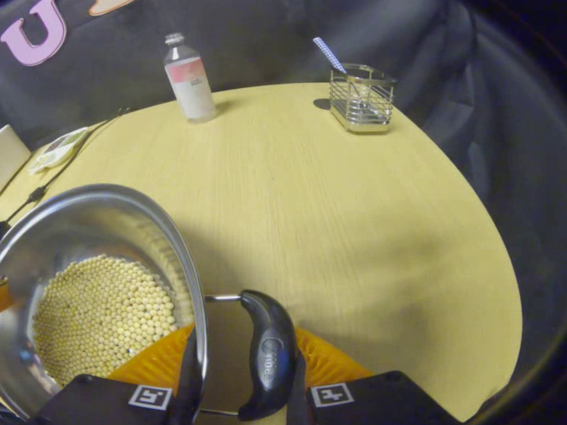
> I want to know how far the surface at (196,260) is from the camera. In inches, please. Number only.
8.0
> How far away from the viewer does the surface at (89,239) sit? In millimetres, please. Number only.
167
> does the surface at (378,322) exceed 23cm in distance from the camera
no
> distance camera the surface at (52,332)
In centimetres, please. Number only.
11.4
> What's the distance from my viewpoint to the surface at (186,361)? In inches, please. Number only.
3.1
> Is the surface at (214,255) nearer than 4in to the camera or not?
no
